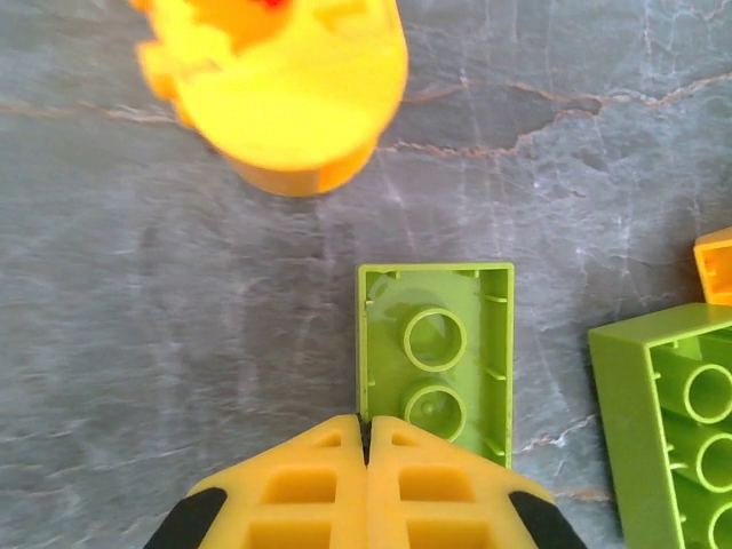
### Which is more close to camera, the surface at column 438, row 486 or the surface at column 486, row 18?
The surface at column 438, row 486.

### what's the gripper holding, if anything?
nothing

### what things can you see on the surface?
two lime green toy bricks, a yellow-orange plastic object, part of an orange piece

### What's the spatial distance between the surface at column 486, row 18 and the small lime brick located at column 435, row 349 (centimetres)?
8.2 cm.

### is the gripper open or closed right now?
closed, fingertips together

